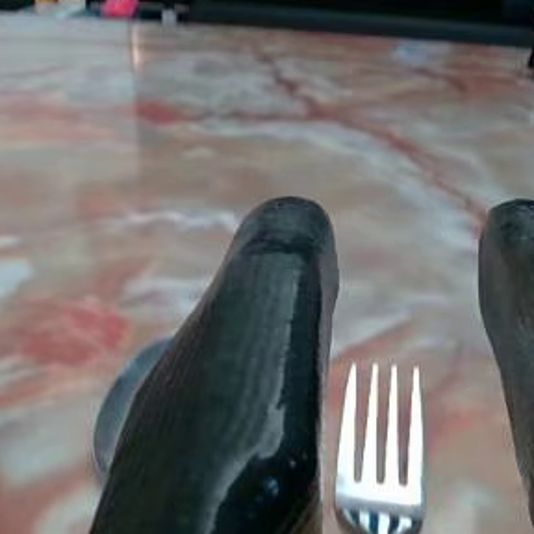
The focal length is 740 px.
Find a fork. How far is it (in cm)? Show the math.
Position in the image: (381, 508)
Endpoints: (343, 522), (421, 522)
Size in pixels = 421 − 343 = 78 px
Physical size ≈ 1.9 cm
Distance = focal length × physical size ÷ size in pixels = 740 × 1.9 ÷ 78 = 18.0 cm
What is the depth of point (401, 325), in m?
0.268
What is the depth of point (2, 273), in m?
0.294
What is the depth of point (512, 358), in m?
0.087
